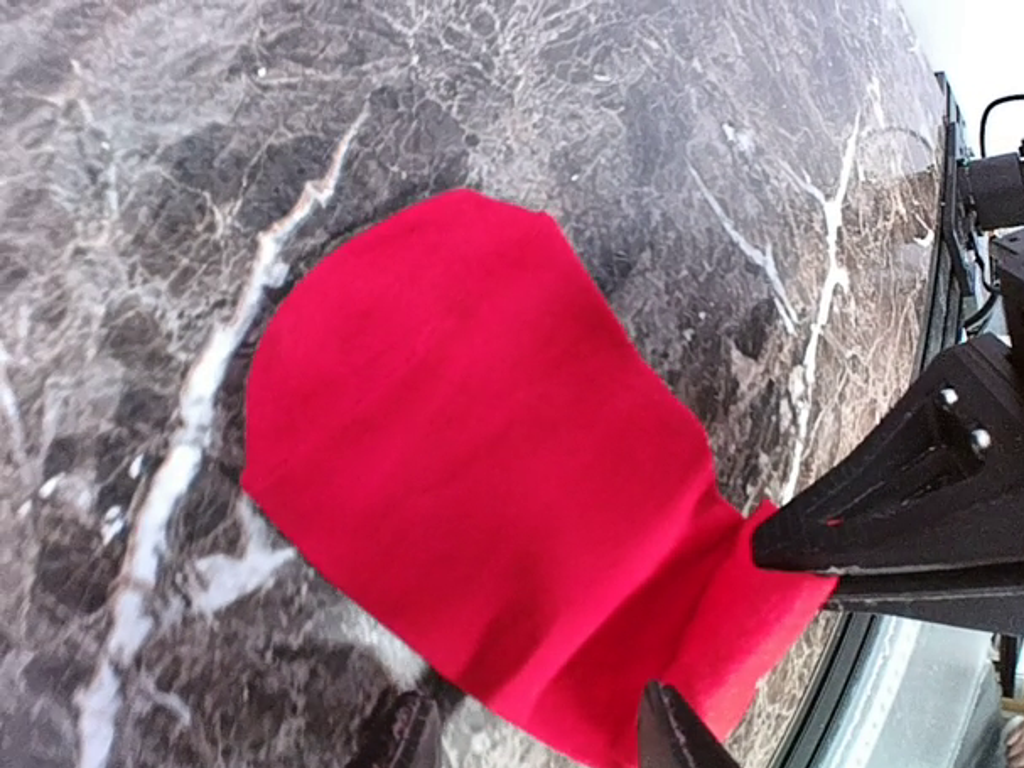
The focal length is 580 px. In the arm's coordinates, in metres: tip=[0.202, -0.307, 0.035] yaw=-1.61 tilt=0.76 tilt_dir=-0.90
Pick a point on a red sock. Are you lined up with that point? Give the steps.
Red sock: pixel (469, 451)
Where the gripper would land, going straight down: (480, 675)
Error right in the image: about -0.002 m
Error up in the image: about 0.045 m
Image right, in the arm's axes = (cos(yaw), sin(yaw)) = (cos(-1.61), sin(-1.61)) = (-0.039, -0.999)
Image up, in the arm's axes = (-sin(yaw), cos(yaw)) = (0.999, -0.039)
Move = error right * image right + error up * image up = -0.002 * (-0.039, -0.999) + 0.045 * (0.999, -0.039) = (0.045, 0.000) m
New position = tip + move = (0.202, -0.307) + (0.045, 0.000) = (0.247, -0.307) m
Length of the move = sqrt(0.045^2 + 0.000^2) = 0.045 m
Lined up (within 0.02 m)? 0.045 >= 0.02, so no
